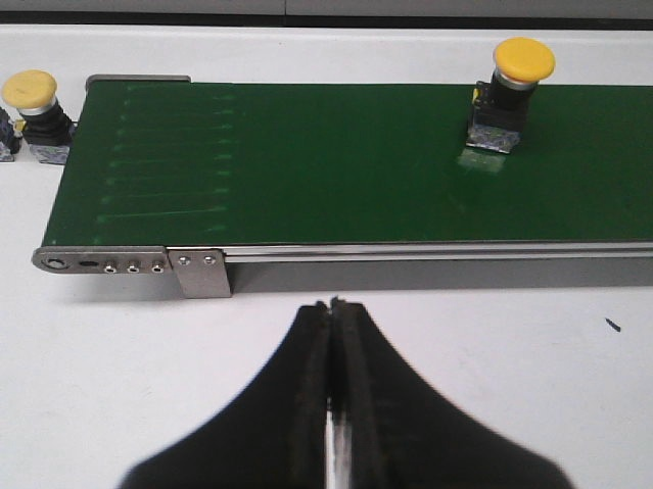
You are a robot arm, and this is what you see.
* **point (73,88) farther than point (340,133) by:** 10.1 cm
* **point (130,279) z-depth:** 37.7 cm
* **camera proximity point (13,165) vs point (100,453):** point (100,453)
* **depth reading for point (48,109):** 37.6 cm
* **lens-to-point (350,95) distance:** 39.0 cm
